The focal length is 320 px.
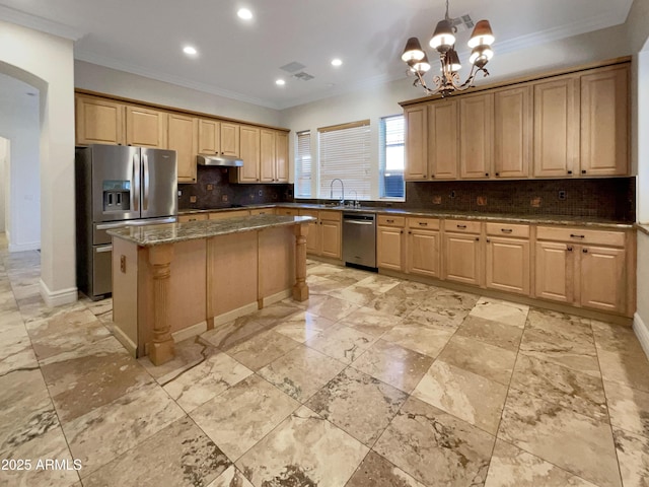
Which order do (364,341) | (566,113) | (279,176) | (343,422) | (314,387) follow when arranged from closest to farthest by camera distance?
(343,422)
(314,387)
(364,341)
(566,113)
(279,176)

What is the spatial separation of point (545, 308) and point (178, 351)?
3.74m

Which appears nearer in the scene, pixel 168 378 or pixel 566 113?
pixel 168 378

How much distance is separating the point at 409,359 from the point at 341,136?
4.69 meters

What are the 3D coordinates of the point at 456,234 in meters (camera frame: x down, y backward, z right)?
(-0.11, -4.06, 1.68)

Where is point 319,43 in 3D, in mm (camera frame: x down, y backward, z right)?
(-2571, -4102, -59)

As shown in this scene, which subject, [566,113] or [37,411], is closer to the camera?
[37,411]

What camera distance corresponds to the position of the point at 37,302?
373 centimetres

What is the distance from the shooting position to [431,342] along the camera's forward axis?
2.74 meters

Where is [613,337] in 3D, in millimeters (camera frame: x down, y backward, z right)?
(833, -2836, 2561)

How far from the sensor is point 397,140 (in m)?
5.32

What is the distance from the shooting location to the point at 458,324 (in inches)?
123

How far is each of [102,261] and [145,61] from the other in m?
2.96

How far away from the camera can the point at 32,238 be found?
6.96 meters

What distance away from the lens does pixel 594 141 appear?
3.33m

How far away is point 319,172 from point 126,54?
3600 millimetres

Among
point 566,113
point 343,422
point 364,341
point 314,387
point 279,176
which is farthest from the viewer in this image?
point 279,176

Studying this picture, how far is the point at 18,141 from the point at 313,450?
8.60 m

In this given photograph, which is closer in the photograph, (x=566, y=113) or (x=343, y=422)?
(x=343, y=422)

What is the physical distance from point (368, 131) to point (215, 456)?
5252mm

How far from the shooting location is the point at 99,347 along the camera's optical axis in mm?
2662

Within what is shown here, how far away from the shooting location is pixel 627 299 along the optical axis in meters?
3.01

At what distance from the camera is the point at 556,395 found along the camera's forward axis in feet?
6.65
